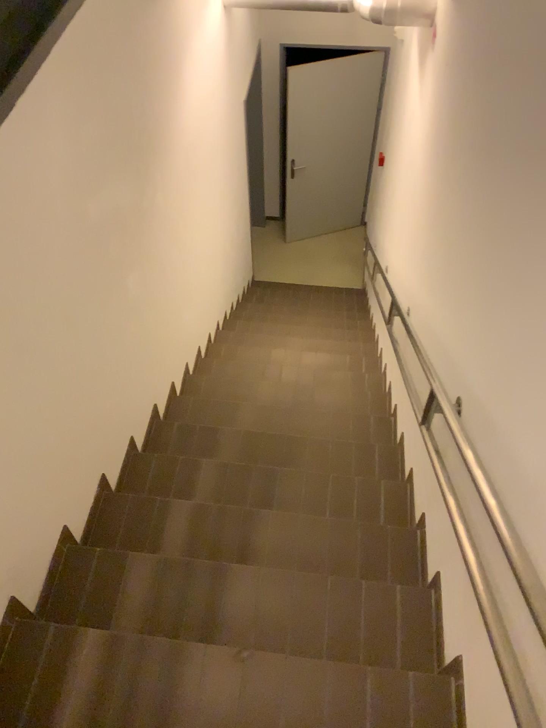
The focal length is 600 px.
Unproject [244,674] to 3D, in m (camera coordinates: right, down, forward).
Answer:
(-0.07, 0.81, 1.53)

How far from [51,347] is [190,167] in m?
1.80

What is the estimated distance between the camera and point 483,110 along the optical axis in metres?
1.80

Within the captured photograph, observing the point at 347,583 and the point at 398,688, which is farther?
the point at 347,583

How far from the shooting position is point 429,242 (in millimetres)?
2557

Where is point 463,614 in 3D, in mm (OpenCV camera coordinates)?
(505, 679, 1587)

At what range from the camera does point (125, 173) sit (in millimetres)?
2174

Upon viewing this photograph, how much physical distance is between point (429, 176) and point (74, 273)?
5.68ft

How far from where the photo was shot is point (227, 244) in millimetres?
4645

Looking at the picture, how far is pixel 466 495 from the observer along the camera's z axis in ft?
4.97

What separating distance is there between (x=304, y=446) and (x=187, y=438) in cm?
54

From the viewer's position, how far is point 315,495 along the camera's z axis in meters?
2.41

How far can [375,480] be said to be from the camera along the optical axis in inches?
101

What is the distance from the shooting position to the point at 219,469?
2.56 m

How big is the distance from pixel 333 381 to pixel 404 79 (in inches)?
84.9

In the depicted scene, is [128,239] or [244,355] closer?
[128,239]

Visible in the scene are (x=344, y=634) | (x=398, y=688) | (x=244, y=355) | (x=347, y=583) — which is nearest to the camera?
(x=398, y=688)

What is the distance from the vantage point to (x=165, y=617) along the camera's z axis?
1.78 m

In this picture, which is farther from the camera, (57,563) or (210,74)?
(210,74)

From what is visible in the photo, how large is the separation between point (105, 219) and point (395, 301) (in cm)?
178

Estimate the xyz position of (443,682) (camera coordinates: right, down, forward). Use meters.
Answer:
(0.43, 0.82, 1.52)

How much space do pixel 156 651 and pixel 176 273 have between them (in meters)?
1.95

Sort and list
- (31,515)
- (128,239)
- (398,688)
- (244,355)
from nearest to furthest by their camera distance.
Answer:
(398,688) < (31,515) < (128,239) < (244,355)
